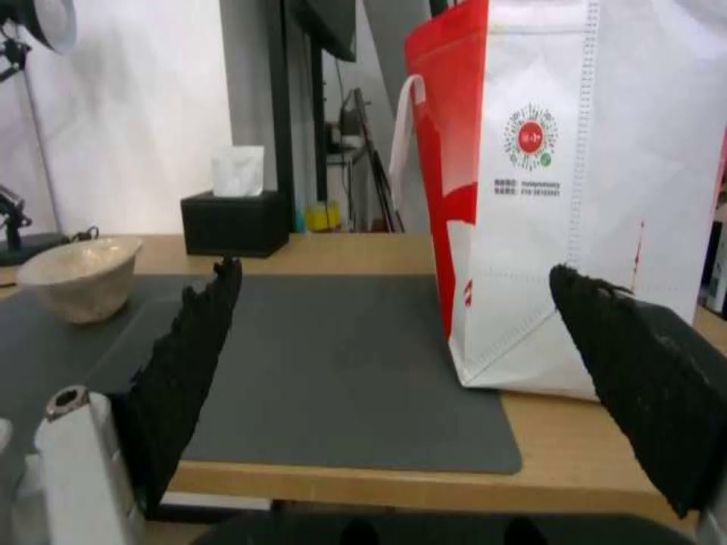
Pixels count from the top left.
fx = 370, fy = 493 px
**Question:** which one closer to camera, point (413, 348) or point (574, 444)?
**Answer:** Point (574, 444)

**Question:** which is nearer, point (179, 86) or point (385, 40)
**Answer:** Point (179, 86)

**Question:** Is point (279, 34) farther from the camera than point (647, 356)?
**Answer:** Yes

